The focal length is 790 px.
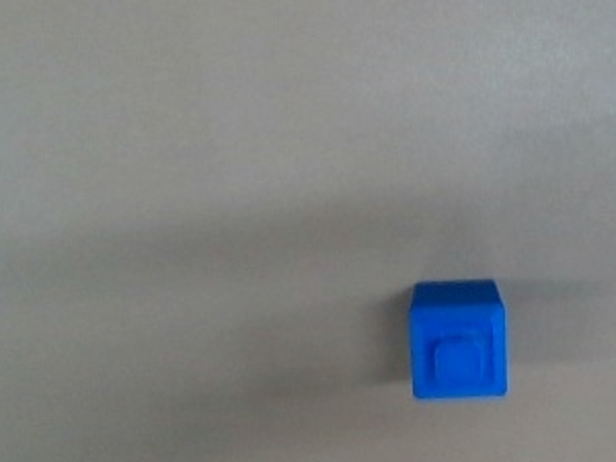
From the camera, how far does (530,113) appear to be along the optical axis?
41.1 centimetres

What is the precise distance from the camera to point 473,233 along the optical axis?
422mm

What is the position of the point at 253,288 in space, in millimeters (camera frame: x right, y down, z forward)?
(-28, 32, 445)

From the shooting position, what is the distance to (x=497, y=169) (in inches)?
16.41

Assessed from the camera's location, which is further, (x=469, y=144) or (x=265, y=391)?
(x=265, y=391)

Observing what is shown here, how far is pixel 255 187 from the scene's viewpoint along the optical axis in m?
0.440

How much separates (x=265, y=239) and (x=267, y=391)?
85mm

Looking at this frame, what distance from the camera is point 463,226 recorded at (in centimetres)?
42.3

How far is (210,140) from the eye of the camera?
0.441 metres

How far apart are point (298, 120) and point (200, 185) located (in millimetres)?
64

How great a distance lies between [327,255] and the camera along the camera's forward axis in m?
0.436

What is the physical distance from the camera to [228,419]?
0.455 metres

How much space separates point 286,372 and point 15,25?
231mm

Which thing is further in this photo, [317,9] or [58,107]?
[58,107]

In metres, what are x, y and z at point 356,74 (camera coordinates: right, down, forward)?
(0.026, -0.082, 0.425)

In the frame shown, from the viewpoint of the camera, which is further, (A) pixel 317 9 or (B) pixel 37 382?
(B) pixel 37 382

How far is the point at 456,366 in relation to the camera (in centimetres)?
35.8

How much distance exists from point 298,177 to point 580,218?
0.153m

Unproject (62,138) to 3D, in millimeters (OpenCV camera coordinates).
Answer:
(-127, -48, 454)

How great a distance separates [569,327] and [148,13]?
279 millimetres

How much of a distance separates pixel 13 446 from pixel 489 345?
284mm
